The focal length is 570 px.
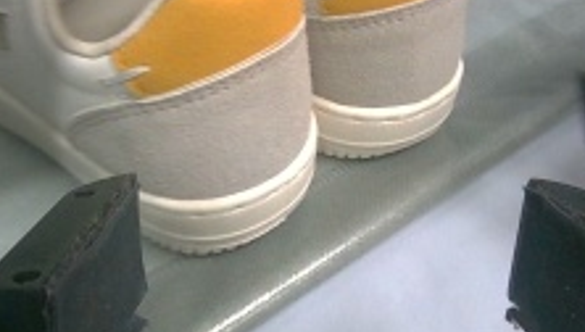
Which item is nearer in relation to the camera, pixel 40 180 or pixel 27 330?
pixel 27 330

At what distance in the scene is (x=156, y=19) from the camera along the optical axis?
4.51 inches

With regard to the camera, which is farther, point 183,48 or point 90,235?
point 183,48

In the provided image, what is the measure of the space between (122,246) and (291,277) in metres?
0.070

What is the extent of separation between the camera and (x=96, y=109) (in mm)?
128

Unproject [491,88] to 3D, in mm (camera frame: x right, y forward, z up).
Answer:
(72, 210, 28)

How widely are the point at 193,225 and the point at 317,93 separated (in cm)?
5.3

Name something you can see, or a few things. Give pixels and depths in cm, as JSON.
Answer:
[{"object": "sneakers", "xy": [206, 67], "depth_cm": 11.9}]

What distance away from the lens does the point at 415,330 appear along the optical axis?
148 mm

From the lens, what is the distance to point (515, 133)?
194mm

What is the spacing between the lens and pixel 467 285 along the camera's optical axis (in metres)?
0.158

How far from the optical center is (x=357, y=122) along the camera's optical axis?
0.549ft

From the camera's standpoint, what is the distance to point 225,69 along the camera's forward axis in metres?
0.121

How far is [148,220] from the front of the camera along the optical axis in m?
0.145

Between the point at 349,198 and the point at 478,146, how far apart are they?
50 millimetres

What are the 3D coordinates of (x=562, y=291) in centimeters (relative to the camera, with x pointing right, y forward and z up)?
(4.1, 8.8, -1.9)

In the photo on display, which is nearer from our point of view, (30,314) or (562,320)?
(30,314)

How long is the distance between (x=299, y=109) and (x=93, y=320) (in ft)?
0.258
